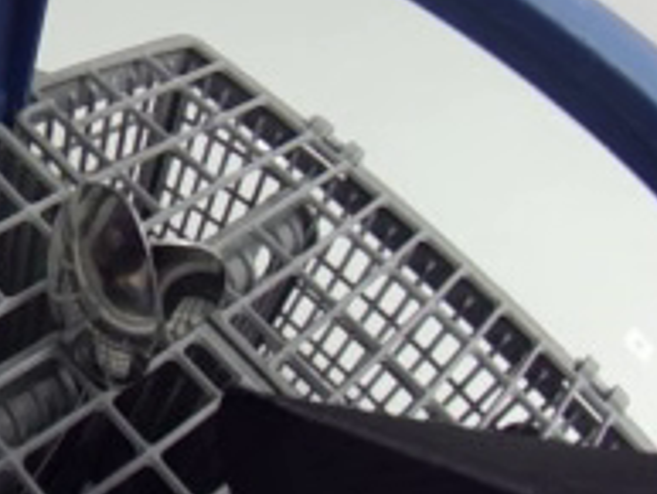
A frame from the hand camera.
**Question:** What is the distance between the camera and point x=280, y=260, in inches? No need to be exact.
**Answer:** 7 inches

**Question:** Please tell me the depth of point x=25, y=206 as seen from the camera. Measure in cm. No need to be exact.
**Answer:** 16 centimetres

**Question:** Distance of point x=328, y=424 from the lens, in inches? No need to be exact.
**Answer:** 3 inches

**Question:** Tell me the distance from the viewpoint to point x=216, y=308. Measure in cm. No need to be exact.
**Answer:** 16 centimetres

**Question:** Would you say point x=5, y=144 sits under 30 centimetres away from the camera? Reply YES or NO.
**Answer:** YES

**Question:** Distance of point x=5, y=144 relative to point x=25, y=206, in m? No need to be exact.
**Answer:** 0.02 metres

